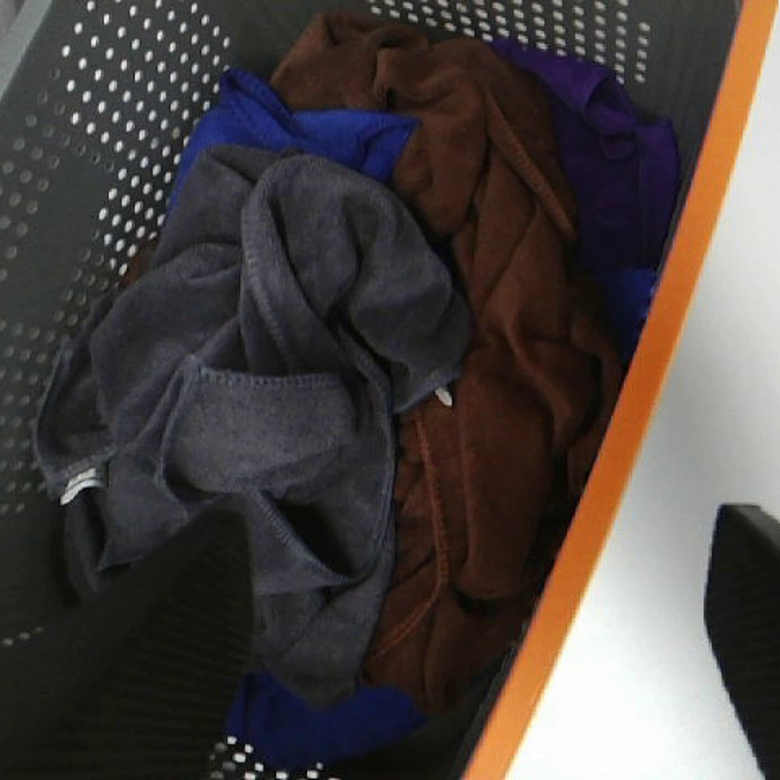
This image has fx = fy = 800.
Prompt: After a 50 cm push forward along its pointing axis, is the end effector still shy of the charcoal-grey towel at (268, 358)?
Response: no

Prompt: What movement along the gripper's own three axes takes its tips to the purple cloth at (618, 161)? No need to be exact.
Response: 7 cm right, 2 cm up and 30 cm forward in the hand's frame.

Prompt: To line the hand up with the blue cloth at (262, 114), how far left or right, and how far up or down? No need to be exact.
Response: Adjust 10 cm left and 4 cm up.

Prompt: In order to align with the brown cloth at (504, 327), should the arm translate left or right?
Response: Pretty sure it's right.

Prompt: From the wrist camera view, is the small white tag on the gripper's left side?
Response: yes

